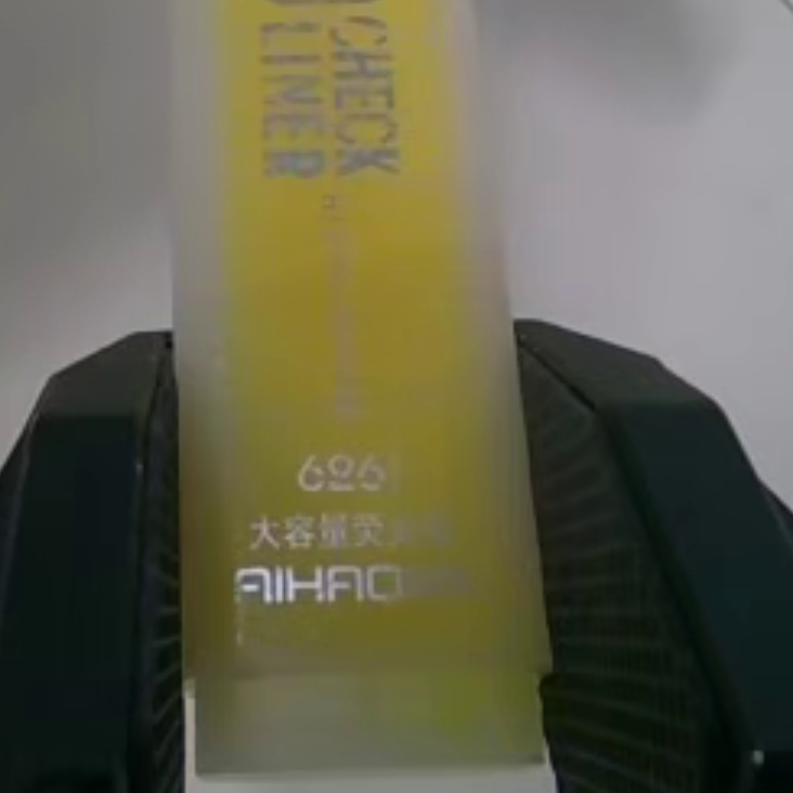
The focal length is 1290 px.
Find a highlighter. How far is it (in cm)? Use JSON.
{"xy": [365, 632], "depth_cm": 8.1}
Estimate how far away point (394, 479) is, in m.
0.084
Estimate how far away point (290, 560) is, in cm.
8.2
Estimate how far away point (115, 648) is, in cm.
6.3
